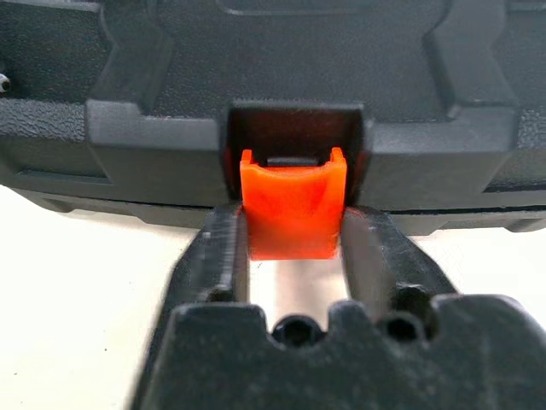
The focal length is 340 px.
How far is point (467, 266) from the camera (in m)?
0.12
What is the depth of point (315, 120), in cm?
9.2
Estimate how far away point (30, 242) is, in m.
0.14
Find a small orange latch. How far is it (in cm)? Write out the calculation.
Pixel: (293, 204)
Edges: (243, 205), (343, 203)
Apparent span = √((343 − 243)² + (205 − 203)²) = 100 px
Real span ≈ 2.9 cm
Depth = focal length × real span / apparent span = 340 × 2.9 / 100 = 9.9 cm
